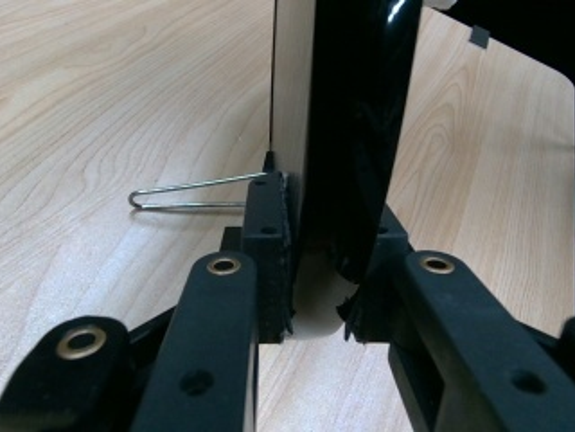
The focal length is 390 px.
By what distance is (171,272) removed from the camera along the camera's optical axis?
0.614 ft

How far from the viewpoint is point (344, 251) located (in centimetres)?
7.7

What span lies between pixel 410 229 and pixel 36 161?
0.22 meters

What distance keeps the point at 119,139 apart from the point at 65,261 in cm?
8.3

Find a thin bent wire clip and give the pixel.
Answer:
(189, 188)

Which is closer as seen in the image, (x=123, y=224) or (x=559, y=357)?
(x=559, y=357)

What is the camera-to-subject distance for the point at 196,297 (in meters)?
0.07

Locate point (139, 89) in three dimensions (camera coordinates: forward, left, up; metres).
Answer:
(0.256, 0.098, 0.084)

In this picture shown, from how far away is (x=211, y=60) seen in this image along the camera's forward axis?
0.964 ft

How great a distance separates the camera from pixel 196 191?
219 mm

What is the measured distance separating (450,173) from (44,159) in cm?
26.2

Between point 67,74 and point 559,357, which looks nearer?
point 559,357

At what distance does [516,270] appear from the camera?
247 millimetres

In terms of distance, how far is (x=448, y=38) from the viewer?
0.42m

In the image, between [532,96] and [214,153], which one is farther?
[532,96]

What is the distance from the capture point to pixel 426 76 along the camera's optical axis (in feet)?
1.18

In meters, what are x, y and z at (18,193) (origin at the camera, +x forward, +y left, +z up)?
(0.190, 0.134, 0.011)

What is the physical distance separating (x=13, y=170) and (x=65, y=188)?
2.8cm
